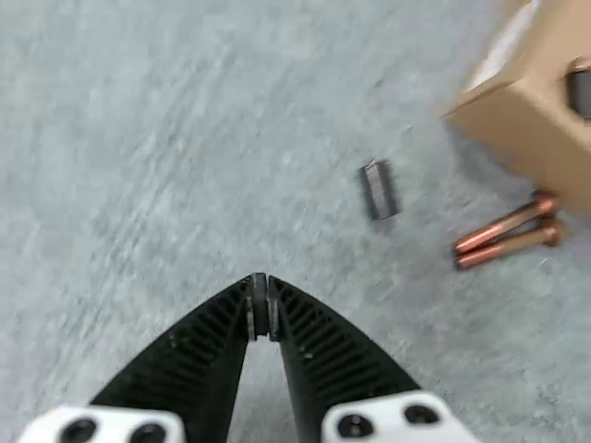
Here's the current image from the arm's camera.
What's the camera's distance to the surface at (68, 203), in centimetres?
22.8 centimetres.
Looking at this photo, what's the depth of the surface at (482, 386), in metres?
0.259 metres.
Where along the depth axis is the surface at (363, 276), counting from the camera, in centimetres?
24.8 centimetres.
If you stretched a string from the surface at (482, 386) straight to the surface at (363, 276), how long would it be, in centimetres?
10.2 centimetres.
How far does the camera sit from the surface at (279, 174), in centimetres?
24.2 centimetres.
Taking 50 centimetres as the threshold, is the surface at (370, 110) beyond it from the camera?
Nope.
